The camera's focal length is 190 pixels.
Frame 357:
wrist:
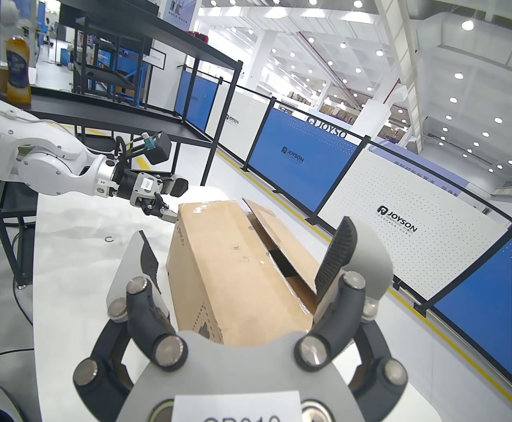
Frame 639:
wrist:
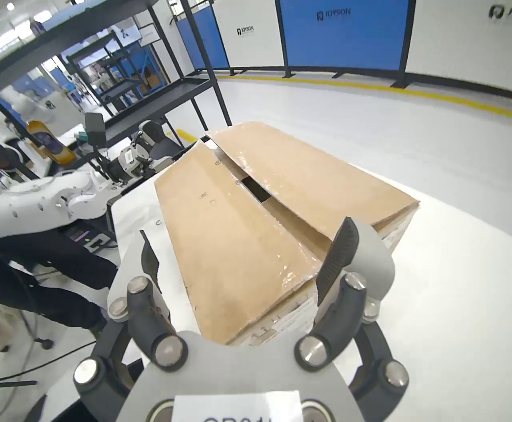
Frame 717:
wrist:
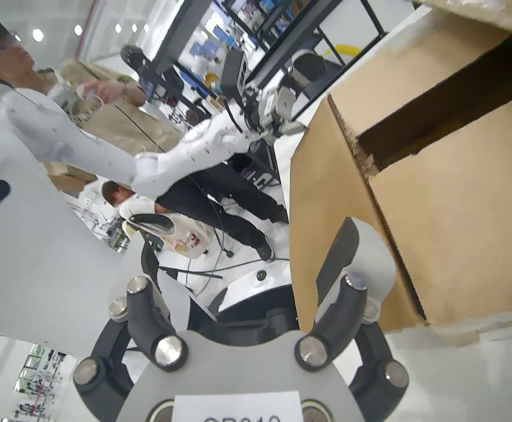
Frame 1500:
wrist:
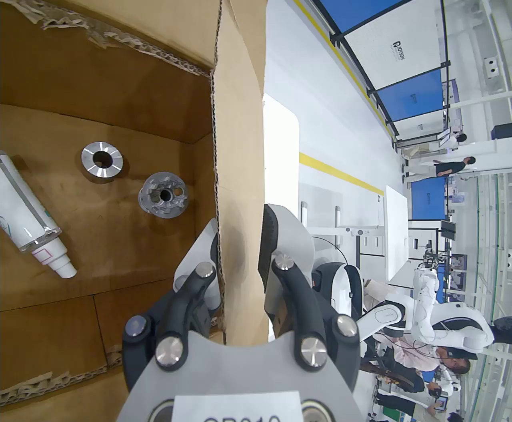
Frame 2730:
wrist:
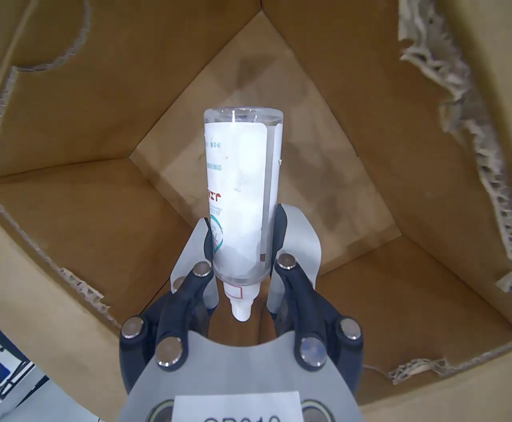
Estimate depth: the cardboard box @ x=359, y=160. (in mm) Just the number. 214
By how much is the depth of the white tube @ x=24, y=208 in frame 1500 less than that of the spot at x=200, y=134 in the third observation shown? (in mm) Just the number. 301
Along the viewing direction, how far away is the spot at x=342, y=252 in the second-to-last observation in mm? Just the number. 2144
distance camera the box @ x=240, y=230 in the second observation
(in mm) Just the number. 214
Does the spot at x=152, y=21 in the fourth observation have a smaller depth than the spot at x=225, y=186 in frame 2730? No
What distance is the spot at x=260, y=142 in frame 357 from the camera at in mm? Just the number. 3020
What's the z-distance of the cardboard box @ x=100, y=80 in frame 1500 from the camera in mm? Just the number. 197
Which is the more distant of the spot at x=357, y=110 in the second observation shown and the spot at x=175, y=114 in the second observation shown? spot at x=175, y=114 in the second observation shown
